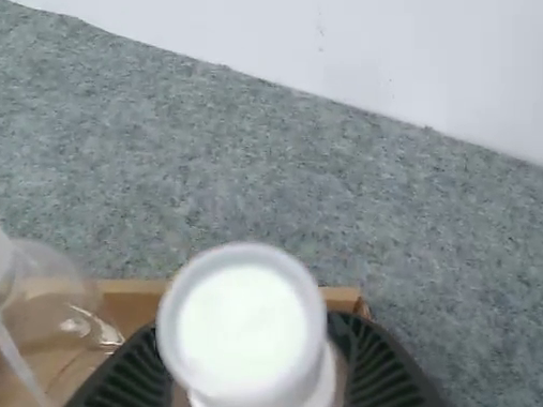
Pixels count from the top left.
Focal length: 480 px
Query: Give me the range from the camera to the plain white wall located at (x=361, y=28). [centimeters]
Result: 24.1 cm
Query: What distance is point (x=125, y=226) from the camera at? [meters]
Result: 0.225 m
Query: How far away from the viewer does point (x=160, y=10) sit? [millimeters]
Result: 280 mm
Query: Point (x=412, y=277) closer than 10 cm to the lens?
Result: No
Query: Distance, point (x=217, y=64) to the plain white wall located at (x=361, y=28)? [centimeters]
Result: 8.9 cm
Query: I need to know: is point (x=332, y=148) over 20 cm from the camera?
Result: Yes
